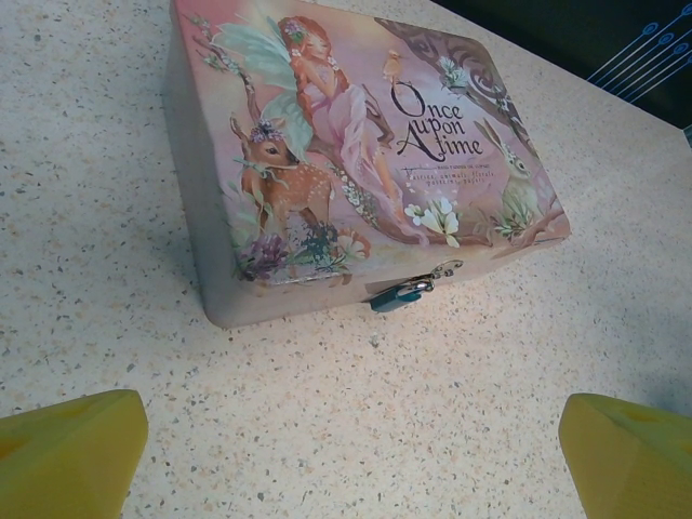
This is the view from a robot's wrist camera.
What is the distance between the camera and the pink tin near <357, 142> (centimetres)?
Around 23.4 centimetres
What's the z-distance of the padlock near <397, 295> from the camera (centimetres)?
Around 26.7 centimetres
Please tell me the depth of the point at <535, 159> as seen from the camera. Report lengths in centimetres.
Around 31.1 centimetres
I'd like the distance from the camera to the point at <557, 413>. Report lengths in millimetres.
Around 342 millimetres
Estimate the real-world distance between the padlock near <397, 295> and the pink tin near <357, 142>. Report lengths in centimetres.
Around 9.8 centimetres
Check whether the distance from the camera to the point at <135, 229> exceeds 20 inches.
No
